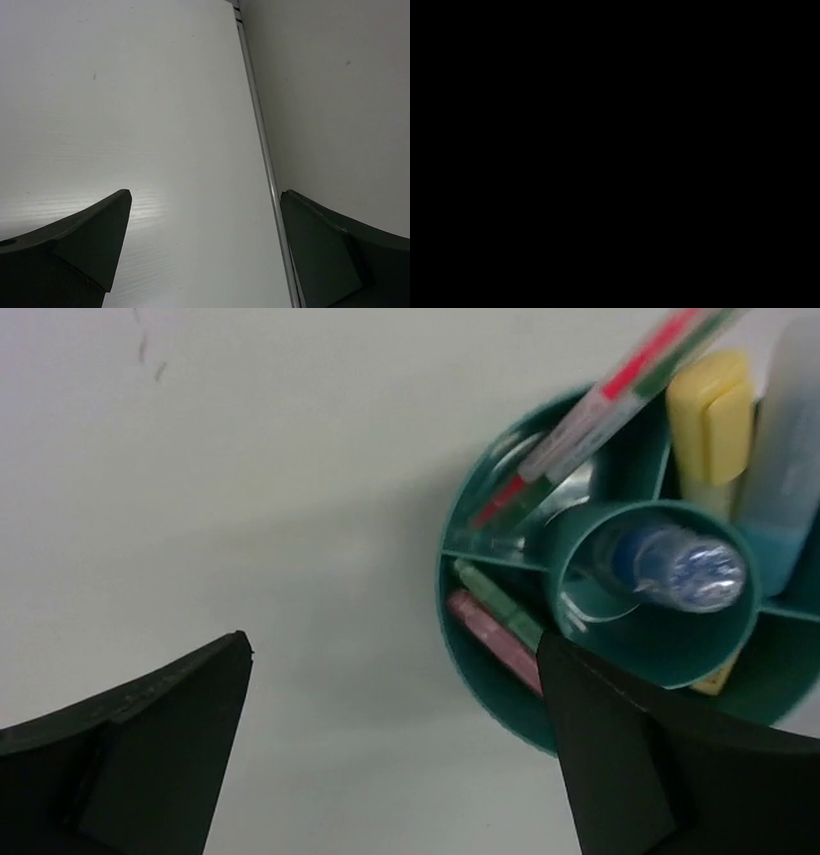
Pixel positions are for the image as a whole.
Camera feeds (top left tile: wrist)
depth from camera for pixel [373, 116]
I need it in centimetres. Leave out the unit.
37.2

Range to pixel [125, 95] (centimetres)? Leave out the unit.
32.7

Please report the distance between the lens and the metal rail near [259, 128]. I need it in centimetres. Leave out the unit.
47.5

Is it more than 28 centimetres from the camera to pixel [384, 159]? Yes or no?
Yes

